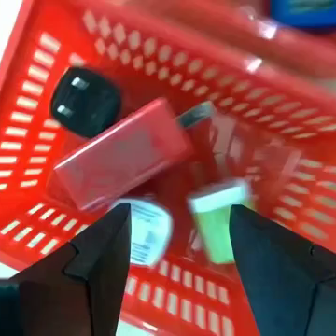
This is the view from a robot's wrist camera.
<question>Check the distance from my fingertips to the red-pink box at <122, 153>.</question>
<answer>roughly 36 mm</answer>
